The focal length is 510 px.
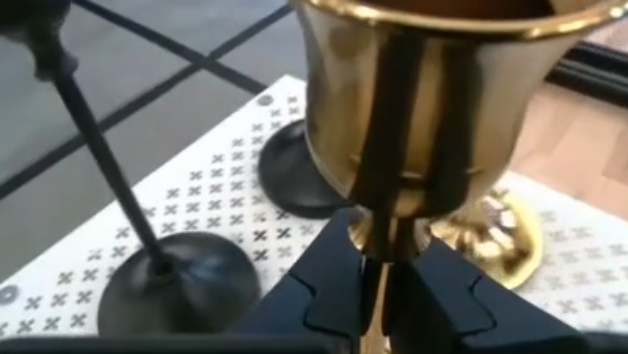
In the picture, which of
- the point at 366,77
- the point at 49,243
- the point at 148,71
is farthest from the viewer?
the point at 148,71

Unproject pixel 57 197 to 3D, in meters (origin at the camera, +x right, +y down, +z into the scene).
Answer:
(-0.837, 0.065, 1.675)

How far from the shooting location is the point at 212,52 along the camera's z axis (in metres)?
2.271

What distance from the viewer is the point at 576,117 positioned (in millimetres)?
519

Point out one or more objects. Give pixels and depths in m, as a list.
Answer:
- cup (449, 2): 0.083 m

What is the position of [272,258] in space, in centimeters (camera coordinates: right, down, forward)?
(-2.0, 3.8, 24.5)

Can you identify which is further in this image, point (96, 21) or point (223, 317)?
point (96, 21)

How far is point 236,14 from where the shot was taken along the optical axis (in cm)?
251.1

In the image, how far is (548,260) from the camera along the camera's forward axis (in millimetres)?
234

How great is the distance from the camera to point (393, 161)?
0.069 meters

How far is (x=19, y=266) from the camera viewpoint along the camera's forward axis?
1.491 m

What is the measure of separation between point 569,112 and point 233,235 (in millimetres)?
422

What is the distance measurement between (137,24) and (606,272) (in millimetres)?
2619

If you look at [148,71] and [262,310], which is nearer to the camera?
[262,310]

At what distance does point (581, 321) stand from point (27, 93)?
2344mm

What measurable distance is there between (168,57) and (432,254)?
92.53 inches

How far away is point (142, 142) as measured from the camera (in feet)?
6.085

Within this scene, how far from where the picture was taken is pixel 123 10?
2626 mm
